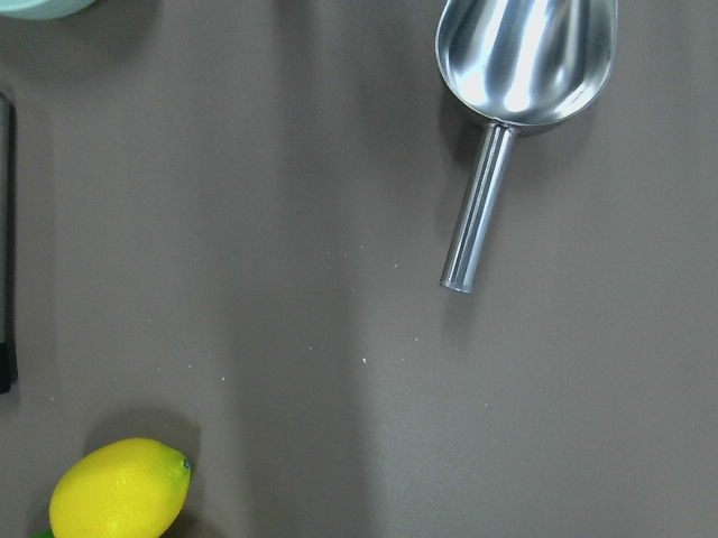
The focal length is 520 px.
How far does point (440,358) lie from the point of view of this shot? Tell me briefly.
Depth: 339 mm.
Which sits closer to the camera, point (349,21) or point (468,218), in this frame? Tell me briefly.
I'd say point (468,218).
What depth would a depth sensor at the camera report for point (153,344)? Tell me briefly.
357 mm, roughly.
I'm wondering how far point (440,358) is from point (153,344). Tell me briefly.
It comes to 196 mm.
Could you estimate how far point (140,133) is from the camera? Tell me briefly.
About 352 mm.
